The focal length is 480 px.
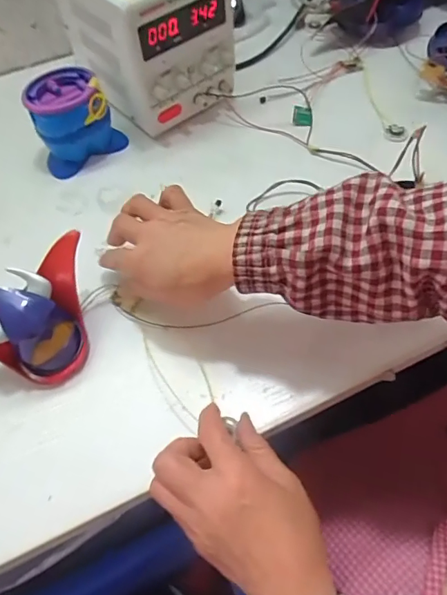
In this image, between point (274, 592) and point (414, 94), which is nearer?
point (274, 592)

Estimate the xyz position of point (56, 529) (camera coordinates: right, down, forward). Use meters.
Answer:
(-0.115, 0.160, 0.341)

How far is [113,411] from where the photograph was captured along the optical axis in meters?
0.39

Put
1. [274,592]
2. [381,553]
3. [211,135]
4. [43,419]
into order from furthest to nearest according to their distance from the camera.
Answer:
1. [211,135]
2. [381,553]
3. [43,419]
4. [274,592]

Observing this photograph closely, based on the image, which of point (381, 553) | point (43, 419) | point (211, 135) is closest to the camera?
point (43, 419)

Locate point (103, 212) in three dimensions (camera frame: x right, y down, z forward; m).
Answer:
(-0.126, -0.090, 0.497)

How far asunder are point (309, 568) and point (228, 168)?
38.3cm

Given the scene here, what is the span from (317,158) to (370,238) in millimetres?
256

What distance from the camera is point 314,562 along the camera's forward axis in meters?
0.29

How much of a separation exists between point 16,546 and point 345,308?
0.915 feet

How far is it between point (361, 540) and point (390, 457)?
0.476 ft

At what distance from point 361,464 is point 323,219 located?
412mm

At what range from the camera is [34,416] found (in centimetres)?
38.8

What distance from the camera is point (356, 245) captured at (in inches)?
11.93

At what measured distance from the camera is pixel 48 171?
53.4 centimetres

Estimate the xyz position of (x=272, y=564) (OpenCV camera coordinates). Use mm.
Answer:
(28, 154, 286)

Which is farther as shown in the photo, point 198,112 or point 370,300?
point 198,112

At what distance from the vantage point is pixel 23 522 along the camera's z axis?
34.6 centimetres

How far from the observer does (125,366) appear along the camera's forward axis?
0.40 metres

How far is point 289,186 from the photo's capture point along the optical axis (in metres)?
0.49

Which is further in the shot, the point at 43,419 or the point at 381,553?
the point at 381,553

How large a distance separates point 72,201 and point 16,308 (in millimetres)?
183

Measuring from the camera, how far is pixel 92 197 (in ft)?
1.68
